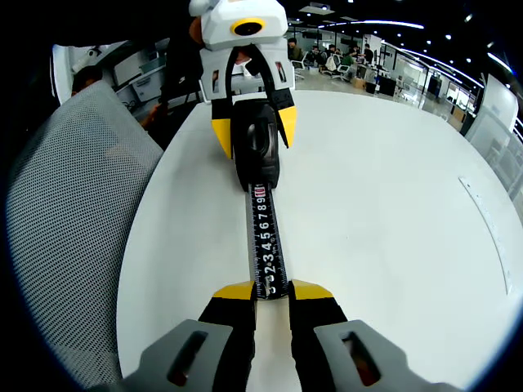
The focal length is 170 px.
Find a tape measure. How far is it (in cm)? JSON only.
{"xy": [267, 255], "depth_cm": 12.8}
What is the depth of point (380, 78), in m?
2.876
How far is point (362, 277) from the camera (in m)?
0.122
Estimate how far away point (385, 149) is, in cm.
24.4
